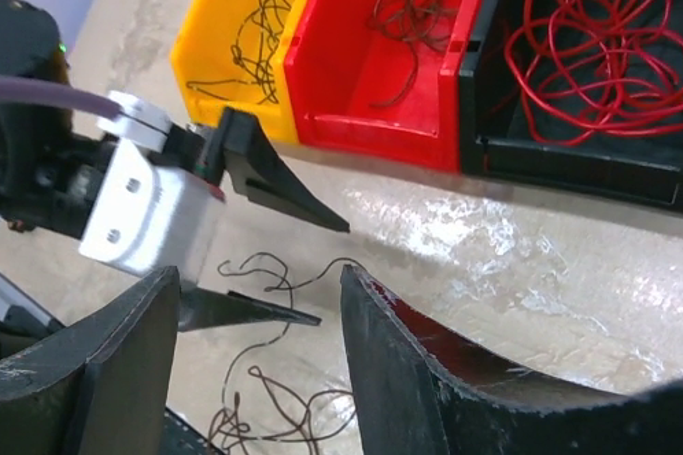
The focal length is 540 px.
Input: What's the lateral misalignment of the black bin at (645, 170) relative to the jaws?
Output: Around 18.2 centimetres to the right.
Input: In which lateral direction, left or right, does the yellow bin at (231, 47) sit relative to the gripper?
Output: For the yellow bin at (231, 47), it's left.
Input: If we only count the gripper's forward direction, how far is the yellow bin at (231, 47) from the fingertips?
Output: Around 32.2 centimetres forward.
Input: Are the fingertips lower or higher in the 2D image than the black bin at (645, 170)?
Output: The fingertips are lower in the 2D image.
